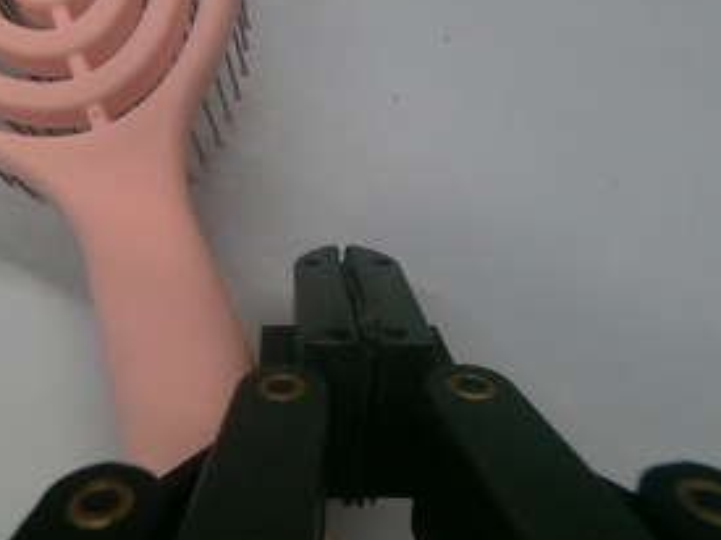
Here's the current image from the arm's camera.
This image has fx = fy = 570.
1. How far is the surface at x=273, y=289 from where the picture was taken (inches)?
Around 4.6 in.
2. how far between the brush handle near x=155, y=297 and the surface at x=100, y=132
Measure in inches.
roughly 1.2 in
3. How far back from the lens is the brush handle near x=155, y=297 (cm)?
9.0 cm or so.
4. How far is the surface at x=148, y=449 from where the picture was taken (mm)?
It's 71 mm away.
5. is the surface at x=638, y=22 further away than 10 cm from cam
yes
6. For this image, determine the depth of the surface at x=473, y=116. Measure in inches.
Somewhere near 5.7 in.
